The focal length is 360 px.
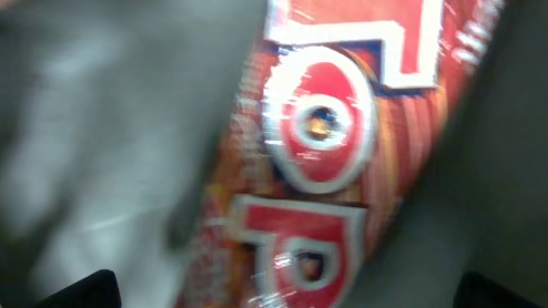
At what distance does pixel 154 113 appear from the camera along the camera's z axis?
0.103m

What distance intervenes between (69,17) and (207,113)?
44 millimetres

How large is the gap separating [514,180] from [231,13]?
3.29 inches

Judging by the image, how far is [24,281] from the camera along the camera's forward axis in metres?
0.114

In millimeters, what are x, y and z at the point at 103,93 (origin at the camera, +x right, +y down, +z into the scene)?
(-48, -17, 104)

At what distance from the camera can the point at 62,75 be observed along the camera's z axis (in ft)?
0.341

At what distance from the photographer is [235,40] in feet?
0.311

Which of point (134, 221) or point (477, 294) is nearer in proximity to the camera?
point (477, 294)

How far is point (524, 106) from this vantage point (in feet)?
0.280

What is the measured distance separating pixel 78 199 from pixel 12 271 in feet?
0.099

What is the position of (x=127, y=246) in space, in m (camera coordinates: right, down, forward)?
(-0.046, 0.029, 0.113)

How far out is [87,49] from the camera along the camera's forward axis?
101 mm

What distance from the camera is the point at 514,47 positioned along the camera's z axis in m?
0.084

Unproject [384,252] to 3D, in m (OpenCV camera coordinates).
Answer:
(0.031, 0.028, 0.099)

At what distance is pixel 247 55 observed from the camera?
0.095 m

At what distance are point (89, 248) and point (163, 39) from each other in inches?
2.76

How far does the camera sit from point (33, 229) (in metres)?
0.115

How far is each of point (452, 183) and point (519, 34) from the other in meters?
0.039

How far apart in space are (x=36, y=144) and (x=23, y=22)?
0.035 metres

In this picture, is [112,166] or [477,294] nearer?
[477,294]
